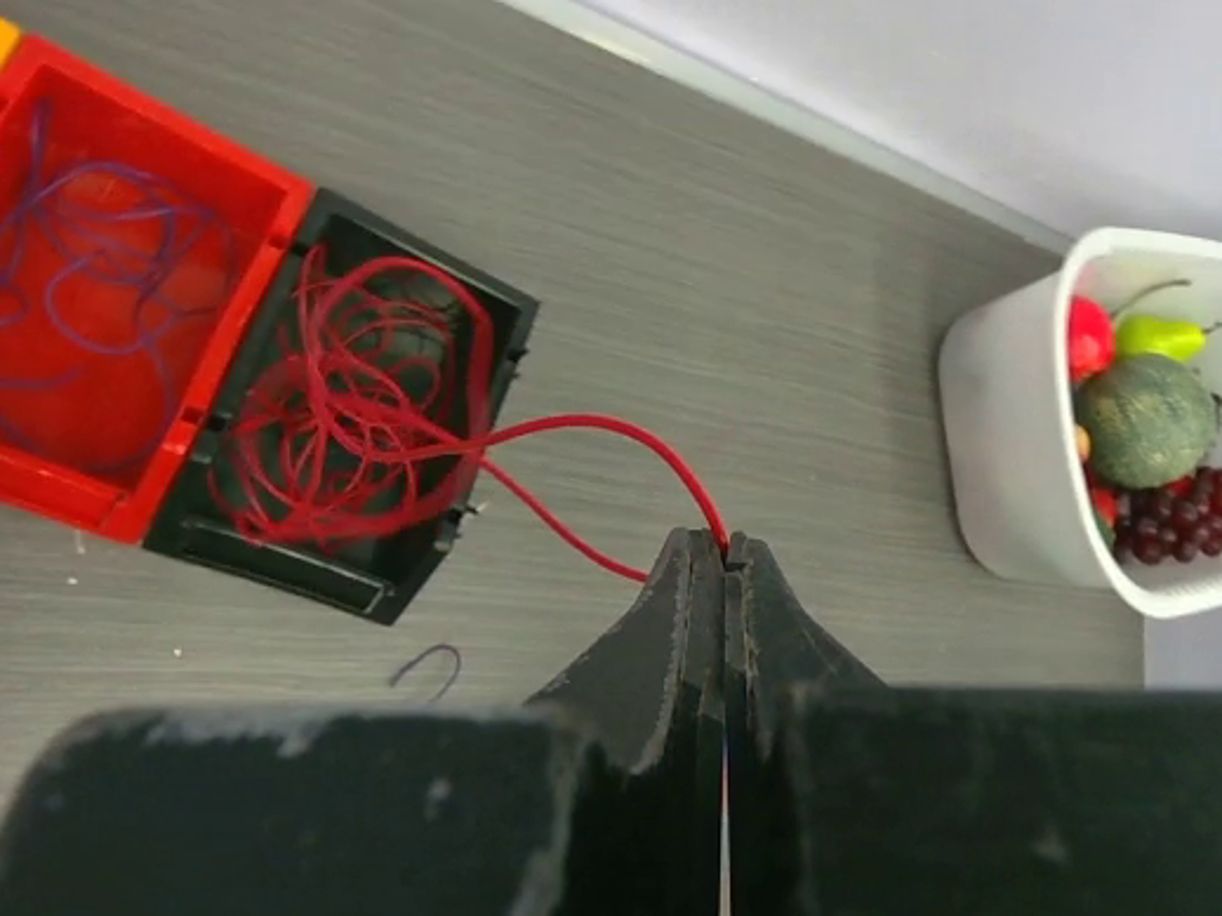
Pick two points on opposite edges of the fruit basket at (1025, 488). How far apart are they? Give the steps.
Physical size ≈ 27.8 cm
Edge pixels: (1089, 236), (1155, 616)
Size in pixels = √((1155 − 1089)² + (616 − 236)²) = 386 px
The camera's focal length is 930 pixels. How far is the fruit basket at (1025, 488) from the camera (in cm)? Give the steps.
Distance from the camera = focal length × physical size / size in pixels = 930 × 27.8 / 386 = 67.0 cm
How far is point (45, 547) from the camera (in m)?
0.42
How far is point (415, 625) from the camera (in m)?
0.51
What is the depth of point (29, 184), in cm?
42.5
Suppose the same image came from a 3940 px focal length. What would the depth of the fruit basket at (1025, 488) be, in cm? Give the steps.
Distance from the camera = focal length × physical size / size in pixels = 3940 × 27.8 / 386 = 283.8 cm
